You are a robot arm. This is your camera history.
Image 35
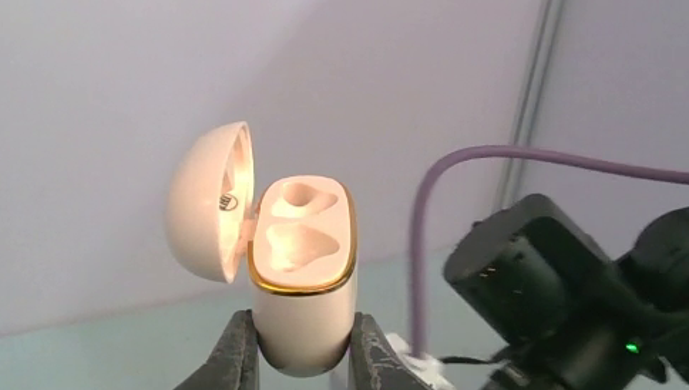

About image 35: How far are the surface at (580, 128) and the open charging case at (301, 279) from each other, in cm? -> About 97.0 cm
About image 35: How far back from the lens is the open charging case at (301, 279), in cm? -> About 11.7 cm
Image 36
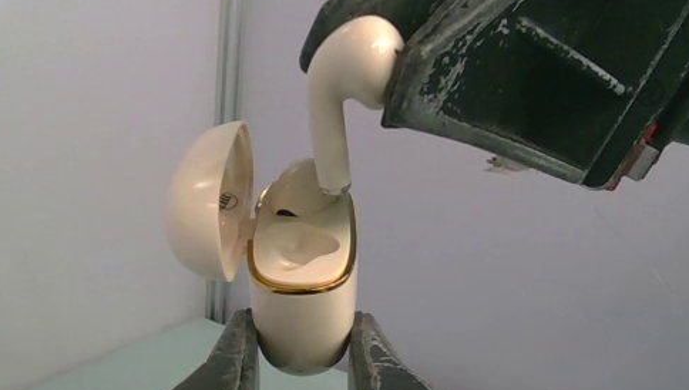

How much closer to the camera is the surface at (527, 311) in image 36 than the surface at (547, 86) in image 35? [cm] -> 22.8 cm
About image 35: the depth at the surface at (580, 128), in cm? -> About 100.1 cm
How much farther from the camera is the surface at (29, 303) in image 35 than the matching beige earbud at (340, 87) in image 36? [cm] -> 61.2 cm
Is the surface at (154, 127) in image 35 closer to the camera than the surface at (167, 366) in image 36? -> Yes
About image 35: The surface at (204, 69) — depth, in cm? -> About 74.1 cm
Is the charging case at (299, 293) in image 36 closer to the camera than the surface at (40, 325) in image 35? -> Yes
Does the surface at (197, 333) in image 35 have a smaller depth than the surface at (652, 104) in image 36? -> No
